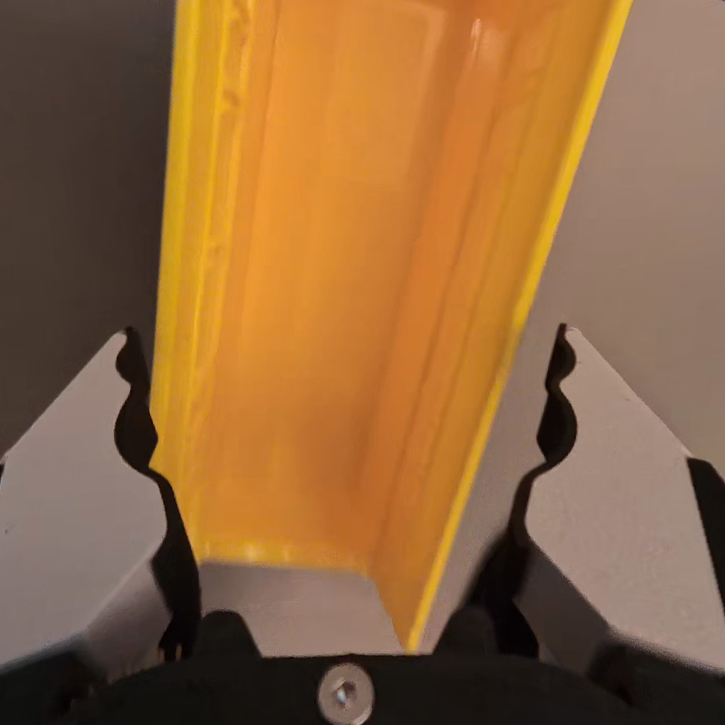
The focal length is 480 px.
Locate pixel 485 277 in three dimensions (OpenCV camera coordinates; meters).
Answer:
(0.042, -0.030, 0.168)

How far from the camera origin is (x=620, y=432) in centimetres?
9.1

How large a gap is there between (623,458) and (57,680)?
88 mm

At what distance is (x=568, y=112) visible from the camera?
0.441ft

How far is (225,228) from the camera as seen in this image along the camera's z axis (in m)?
0.178

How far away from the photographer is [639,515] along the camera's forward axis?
0.075 m

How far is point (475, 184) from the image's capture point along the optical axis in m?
0.192

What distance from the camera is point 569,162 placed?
0.135 m

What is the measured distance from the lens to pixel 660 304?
35.0 centimetres

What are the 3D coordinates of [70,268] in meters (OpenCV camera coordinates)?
(-0.178, -0.058, 0.291)

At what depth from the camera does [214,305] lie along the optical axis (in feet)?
0.588

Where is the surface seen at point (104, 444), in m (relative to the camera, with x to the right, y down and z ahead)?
(-0.047, 0.015, 0.087)

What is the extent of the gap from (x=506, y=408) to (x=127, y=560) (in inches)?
12.98

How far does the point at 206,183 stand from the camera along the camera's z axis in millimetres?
145

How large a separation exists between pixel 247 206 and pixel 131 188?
120mm
